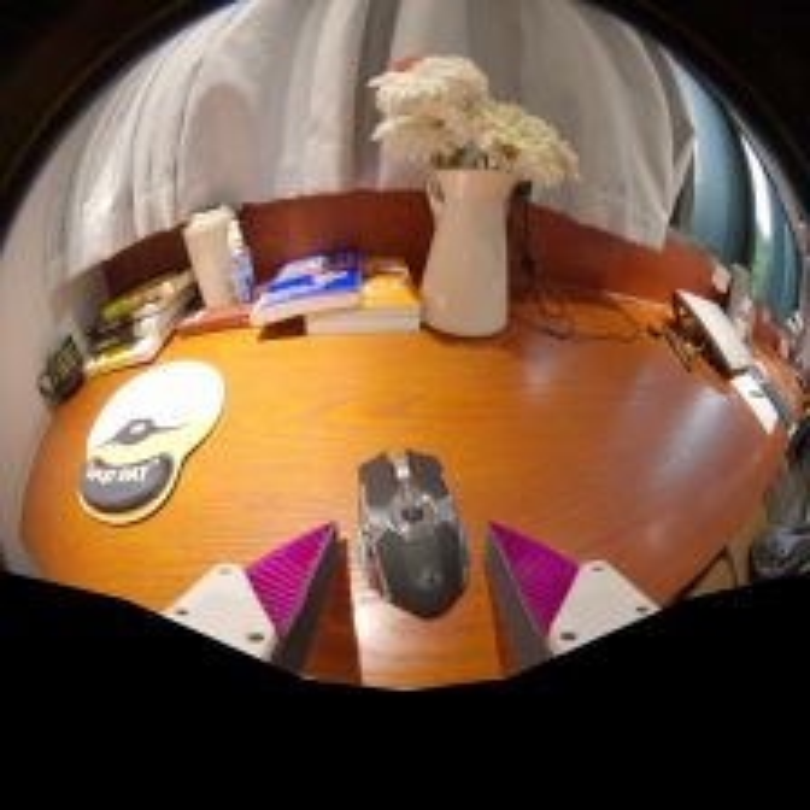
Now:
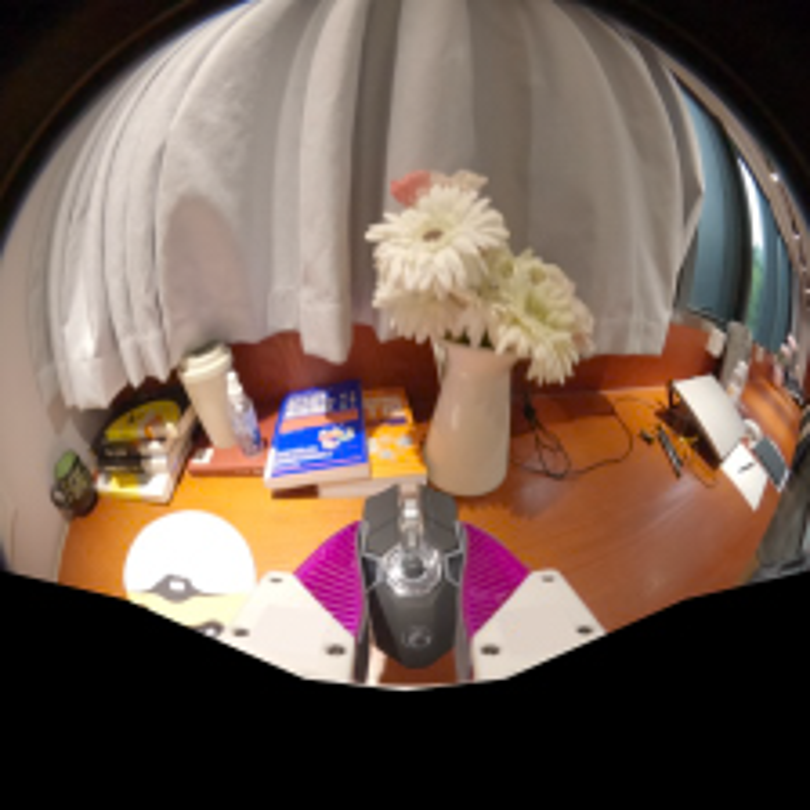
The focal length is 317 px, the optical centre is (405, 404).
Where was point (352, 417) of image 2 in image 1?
[348, 265]
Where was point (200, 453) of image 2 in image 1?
[192, 315]
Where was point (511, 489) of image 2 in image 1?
[512, 339]
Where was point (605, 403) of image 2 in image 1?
[610, 301]
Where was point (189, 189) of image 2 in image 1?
[220, 81]
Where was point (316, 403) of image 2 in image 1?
[313, 261]
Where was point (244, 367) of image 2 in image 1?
[245, 237]
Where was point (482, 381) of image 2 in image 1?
[476, 206]
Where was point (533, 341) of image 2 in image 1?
[514, 141]
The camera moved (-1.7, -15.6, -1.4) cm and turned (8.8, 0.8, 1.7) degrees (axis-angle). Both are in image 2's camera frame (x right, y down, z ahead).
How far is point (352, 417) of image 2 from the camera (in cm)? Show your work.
Match in image 1: (348, 265)
Lens distortion: too large to triangulate
Depth ≈ 47.7 cm
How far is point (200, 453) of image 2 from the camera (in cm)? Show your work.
Match in image 1: (192, 315)
Lens distortion: too large to triangulate
Depth ≈ 44.6 cm
